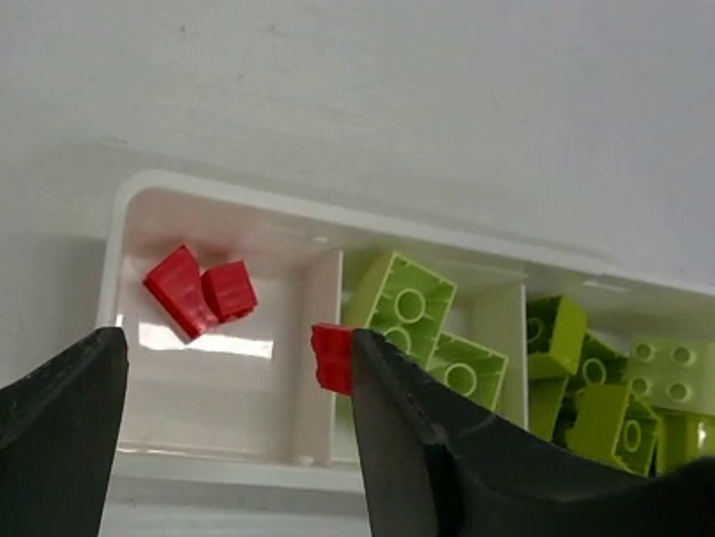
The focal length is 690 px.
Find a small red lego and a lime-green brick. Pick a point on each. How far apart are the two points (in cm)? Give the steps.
Small red lego: at (173, 279), depth ≈ 26.7 cm
Lime-green brick: at (555, 320), depth ≈ 30.3 cm
Gap across the image ≈ 16.3 cm
Depth gap = 30.3 - 26.7 = 3.6 cm
Distance = sqrt(gap across the image^2 + depth gap^2) = sqrt(16.3^2 + 3.6^2) = 16.7 cm
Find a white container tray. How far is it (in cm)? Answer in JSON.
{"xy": [228, 407], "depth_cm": 28.0}
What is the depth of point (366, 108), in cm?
34.1
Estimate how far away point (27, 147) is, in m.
0.281
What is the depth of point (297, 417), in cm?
28.4
